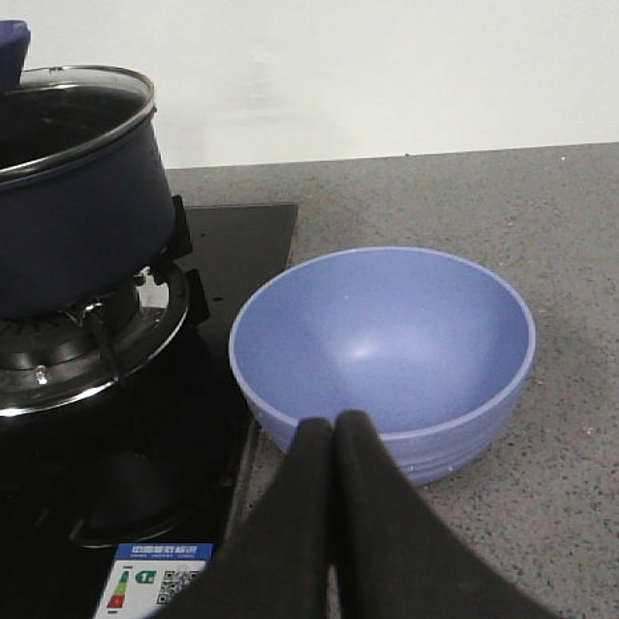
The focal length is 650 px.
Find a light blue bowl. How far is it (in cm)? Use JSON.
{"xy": [412, 336], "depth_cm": 40.1}
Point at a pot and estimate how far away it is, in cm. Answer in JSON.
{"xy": [40, 206], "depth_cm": 33.8}
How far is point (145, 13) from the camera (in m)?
0.60
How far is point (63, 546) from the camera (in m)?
0.32
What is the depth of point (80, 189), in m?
0.35
